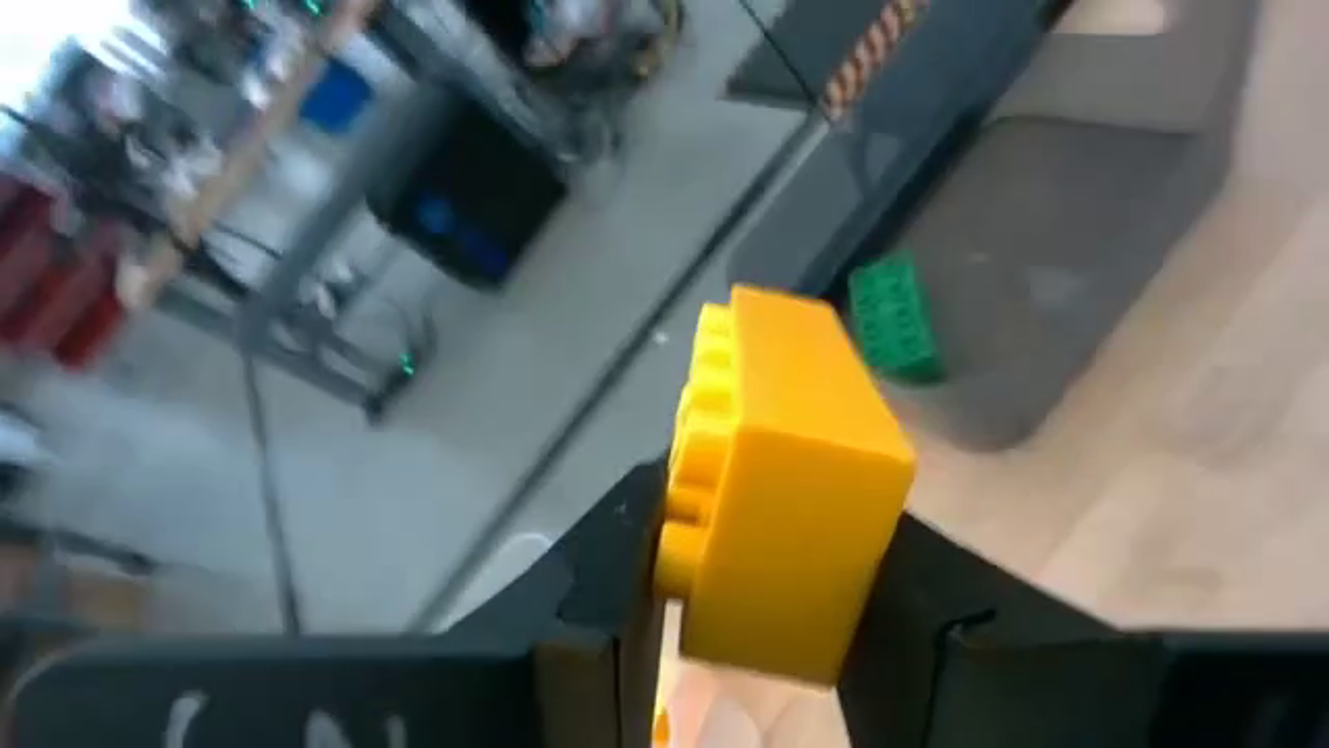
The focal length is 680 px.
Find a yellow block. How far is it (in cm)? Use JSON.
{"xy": [792, 460], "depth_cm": 7.2}
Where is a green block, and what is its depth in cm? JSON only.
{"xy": [887, 304], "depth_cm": 32.1}
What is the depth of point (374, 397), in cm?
262.3
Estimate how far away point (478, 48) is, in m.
2.52
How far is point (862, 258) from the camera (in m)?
0.36
